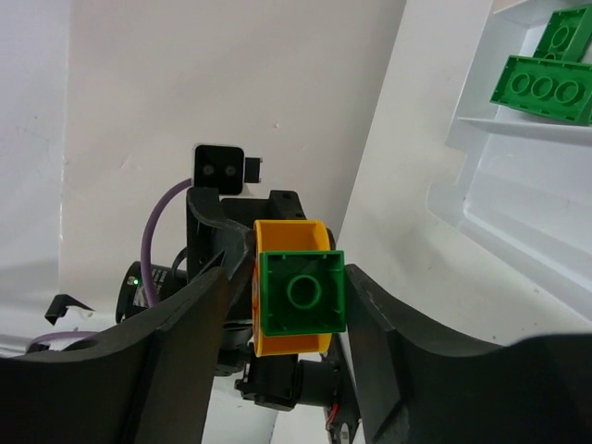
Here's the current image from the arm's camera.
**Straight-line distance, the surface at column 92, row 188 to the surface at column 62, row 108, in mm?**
163 mm.

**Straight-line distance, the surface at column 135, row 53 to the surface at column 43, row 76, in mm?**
194 mm.

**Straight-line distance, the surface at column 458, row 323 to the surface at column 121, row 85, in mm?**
657 mm.

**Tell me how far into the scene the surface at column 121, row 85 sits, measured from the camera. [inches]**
25.5 in.

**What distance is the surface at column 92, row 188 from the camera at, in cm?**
70.2 cm.

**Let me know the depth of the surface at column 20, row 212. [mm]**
759 mm.

